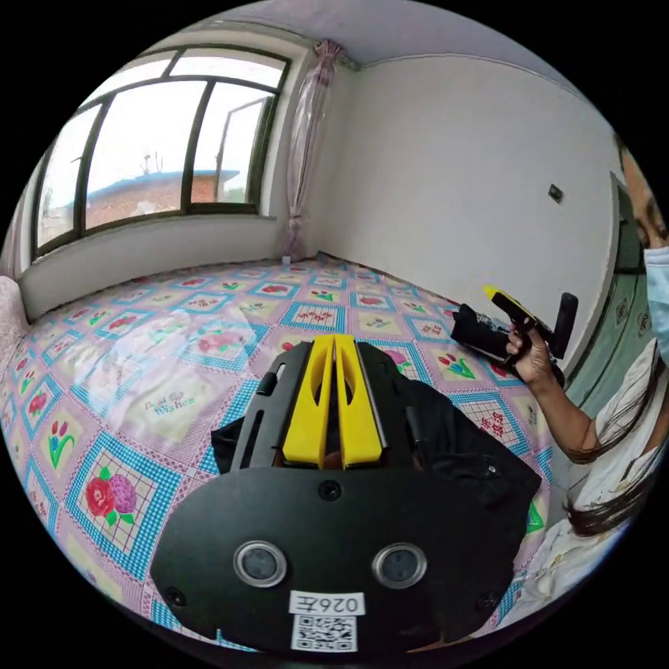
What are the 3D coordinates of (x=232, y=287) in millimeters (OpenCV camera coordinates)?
(-625, -320, 1055)

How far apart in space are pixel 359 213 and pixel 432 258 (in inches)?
31.18

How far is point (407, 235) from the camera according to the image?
55.04 inches

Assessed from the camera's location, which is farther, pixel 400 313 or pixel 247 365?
pixel 400 313

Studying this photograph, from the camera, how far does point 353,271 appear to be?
5.770 ft

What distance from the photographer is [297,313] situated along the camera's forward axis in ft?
3.007

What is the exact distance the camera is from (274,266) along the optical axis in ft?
5.074

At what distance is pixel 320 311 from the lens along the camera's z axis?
38.34 inches

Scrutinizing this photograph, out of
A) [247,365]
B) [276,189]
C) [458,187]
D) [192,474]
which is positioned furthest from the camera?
[276,189]

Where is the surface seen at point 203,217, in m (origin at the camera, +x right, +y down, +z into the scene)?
(-1.024, -0.953, 1.125)

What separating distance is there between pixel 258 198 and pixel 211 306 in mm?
1340

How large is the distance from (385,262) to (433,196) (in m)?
0.696

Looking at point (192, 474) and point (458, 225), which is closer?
point (192, 474)

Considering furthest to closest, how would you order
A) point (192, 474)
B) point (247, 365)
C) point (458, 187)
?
1. point (458, 187)
2. point (247, 365)
3. point (192, 474)

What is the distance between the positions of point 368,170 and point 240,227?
3.994 ft

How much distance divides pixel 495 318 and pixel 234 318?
1606 mm

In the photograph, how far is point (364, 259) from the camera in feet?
5.748

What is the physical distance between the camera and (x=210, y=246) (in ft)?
4.221

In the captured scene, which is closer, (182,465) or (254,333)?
(182,465)

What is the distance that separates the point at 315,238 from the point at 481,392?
1.942 m

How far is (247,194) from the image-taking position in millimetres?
1404

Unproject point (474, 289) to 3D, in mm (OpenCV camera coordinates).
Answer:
(1010, -378, 1205)

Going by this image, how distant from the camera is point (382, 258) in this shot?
64.16 inches
